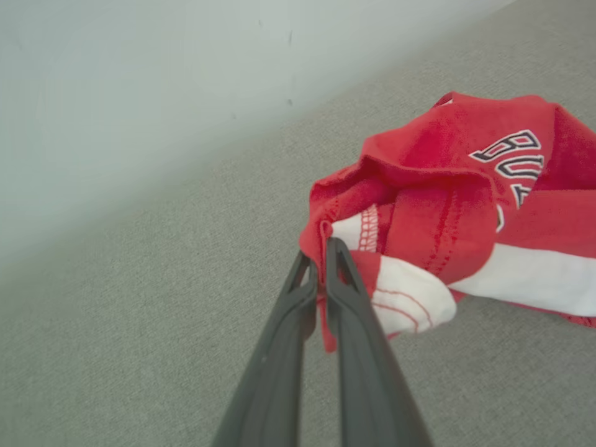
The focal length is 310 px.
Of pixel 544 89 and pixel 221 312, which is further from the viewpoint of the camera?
pixel 544 89

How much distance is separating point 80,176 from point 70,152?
0.04 meters

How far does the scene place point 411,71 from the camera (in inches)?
12.63

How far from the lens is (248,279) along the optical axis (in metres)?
0.23

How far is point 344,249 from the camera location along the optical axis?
90 mm

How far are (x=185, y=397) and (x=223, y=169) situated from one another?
20.4cm

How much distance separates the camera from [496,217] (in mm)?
93

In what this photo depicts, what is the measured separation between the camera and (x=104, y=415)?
214 millimetres

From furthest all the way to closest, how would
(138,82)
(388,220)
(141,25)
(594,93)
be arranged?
1. (138,82)
2. (141,25)
3. (594,93)
4. (388,220)

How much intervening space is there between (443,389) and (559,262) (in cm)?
9.9

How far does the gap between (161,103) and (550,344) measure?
0.45 meters

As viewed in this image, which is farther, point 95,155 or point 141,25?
point 95,155

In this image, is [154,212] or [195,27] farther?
[195,27]

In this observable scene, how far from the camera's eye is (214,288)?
9.39 inches

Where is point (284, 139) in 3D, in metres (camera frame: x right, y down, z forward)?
(-0.014, -0.088, 0.315)

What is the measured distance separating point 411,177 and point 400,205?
0.01 metres

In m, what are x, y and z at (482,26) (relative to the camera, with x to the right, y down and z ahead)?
(0.222, -0.239, 0.338)

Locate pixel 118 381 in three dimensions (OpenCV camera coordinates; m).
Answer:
(-0.127, 0.112, 0.223)

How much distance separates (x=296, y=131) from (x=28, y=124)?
0.29 m

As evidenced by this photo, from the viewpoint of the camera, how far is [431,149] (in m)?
0.11

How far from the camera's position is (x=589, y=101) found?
245mm

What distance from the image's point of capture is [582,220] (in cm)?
11.8

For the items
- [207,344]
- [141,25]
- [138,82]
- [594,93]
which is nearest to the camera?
[207,344]
